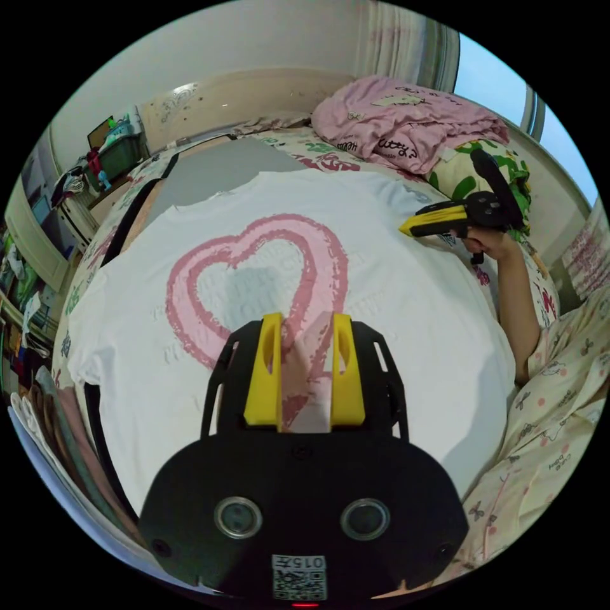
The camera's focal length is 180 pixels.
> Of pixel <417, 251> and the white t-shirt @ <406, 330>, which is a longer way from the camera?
pixel <417, 251>
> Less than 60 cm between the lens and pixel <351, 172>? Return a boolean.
true
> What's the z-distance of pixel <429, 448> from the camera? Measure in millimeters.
approximately 126 mm
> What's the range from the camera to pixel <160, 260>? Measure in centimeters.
approximately 23.1 cm
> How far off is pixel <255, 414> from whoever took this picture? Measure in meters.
approximately 0.062 m
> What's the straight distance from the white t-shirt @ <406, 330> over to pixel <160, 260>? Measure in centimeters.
approximately 37.7 cm
